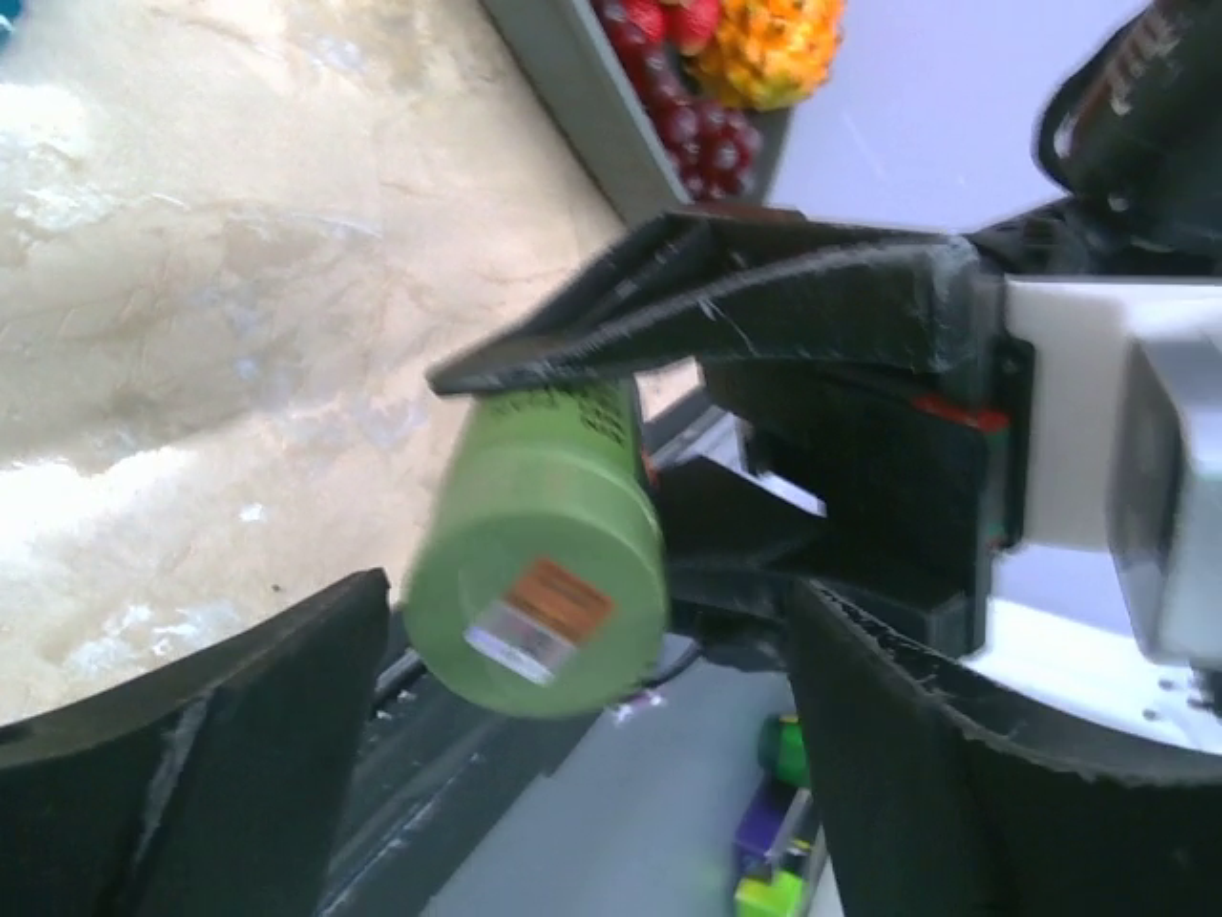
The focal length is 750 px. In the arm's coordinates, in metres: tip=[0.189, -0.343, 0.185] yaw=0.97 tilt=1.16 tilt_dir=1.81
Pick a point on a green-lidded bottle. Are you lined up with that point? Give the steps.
Green-lidded bottle: at (537, 610)
Spot straight below the gripper: (582, 587)
Offset right in the image: about -0.012 m
Offset up in the image: about -0.001 m
Image right, in the arm's axes = (cos(yaw), sin(yaw)) = (cos(0.97), sin(0.97)) = (0.565, 0.825)
Image up, in the arm's axes = (-sin(yaw), cos(yaw)) = (-0.825, 0.565)
Move = offset right * image right + offset up * image up = -0.012 * (0.565, 0.825) + (-0.001) * (-0.825, 0.565) = (-0.006, -0.010) m
Target = tip + move = (0.189, -0.343) + (-0.006, -0.010) = (0.183, -0.353) m
Distance to move = sqrt((-0.006)^2 + (-0.010)^2) = 0.012 m
Lined up (within 0.02 m)? 0.012 < 0.02, so yes
